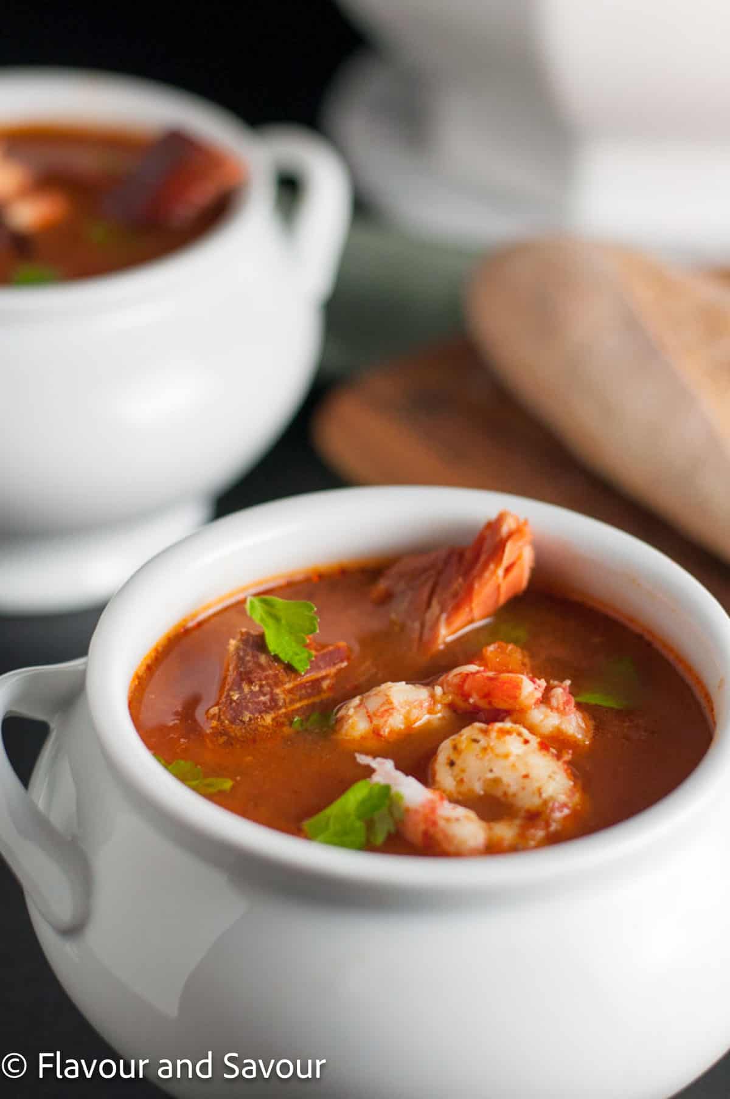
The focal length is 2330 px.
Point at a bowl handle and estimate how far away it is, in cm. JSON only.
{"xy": [314, 202], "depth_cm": 64.0}
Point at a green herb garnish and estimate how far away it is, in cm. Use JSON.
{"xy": [358, 817], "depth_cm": 39.6}
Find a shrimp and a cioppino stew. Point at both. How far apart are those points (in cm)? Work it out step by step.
Shrimp: pixel (475, 777), depth: about 40.5 cm
Cioppino stew: pixel (419, 706), depth: about 42.4 cm
Gap in the image plane: about 1.4 cm
Depth gap = 42.4 - 40.5 = 1.9 cm
Straight-line distance = sqrt(gap in the image plane^2 + depth gap^2) = sqrt(1.4^2 + 1.9^2) = 2.4 cm
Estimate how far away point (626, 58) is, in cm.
67.9
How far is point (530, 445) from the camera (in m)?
0.640
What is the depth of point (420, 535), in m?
0.469
